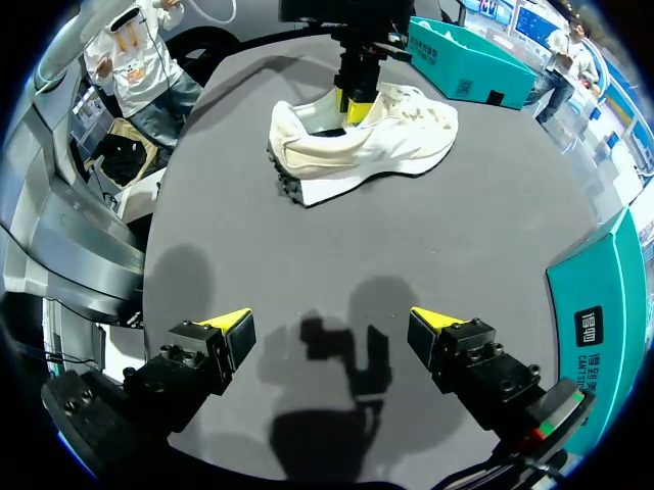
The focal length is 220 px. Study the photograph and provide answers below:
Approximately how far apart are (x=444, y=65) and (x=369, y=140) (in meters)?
0.36

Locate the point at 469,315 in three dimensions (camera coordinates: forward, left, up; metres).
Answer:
(0.199, -0.158, -0.093)

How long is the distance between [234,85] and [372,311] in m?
0.62

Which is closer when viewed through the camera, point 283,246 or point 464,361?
point 464,361

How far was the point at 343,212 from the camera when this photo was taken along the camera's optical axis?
262 mm

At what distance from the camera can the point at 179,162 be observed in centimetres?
33.3

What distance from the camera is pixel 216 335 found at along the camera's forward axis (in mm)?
70

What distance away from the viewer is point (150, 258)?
0.26m

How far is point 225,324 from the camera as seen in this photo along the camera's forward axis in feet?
0.28

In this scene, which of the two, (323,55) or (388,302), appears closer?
(388,302)

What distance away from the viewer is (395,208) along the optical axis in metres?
0.26

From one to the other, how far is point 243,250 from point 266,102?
0.33 meters

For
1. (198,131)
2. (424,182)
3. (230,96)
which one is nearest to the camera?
(424,182)

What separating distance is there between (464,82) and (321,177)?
1.316ft

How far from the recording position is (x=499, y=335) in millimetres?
183

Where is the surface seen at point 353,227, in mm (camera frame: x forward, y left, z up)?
(253, -25, 9)

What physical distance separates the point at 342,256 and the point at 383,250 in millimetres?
47

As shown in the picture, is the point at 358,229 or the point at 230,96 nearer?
the point at 358,229

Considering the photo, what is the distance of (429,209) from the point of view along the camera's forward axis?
0.26 m

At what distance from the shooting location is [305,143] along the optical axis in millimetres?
197

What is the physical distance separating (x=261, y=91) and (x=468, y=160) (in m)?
0.46

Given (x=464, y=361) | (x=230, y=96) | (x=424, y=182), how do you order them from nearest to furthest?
1. (x=464, y=361)
2. (x=424, y=182)
3. (x=230, y=96)

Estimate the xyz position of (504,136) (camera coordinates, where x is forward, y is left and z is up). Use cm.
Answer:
(31.3, -36.5, 20.9)
